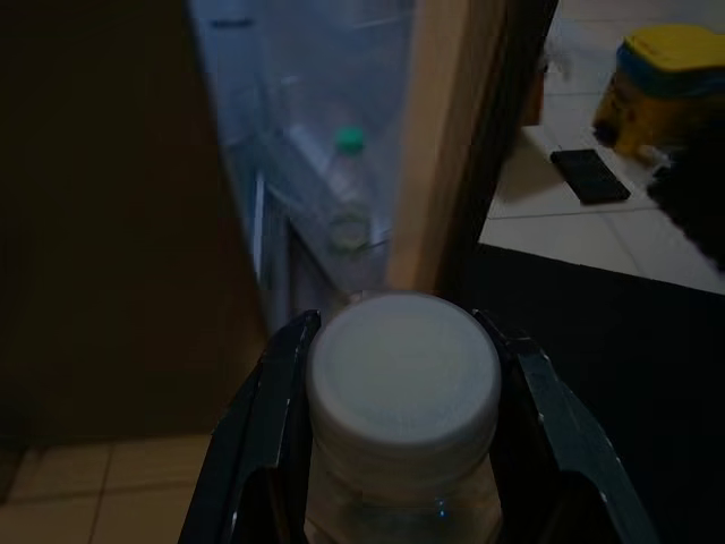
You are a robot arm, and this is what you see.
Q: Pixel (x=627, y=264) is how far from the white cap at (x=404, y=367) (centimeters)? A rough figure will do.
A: Looks like 118 centimeters.
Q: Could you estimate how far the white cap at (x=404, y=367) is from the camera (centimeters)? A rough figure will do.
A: Depth: 8 centimeters.
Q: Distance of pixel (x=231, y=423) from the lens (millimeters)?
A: That's 72 millimeters.
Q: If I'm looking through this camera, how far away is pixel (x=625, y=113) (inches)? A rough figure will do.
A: Roughly 51 inches from the viewpoint.
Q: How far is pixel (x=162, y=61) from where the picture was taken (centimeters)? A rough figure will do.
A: About 29 centimeters.
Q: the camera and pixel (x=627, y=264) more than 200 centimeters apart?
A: no
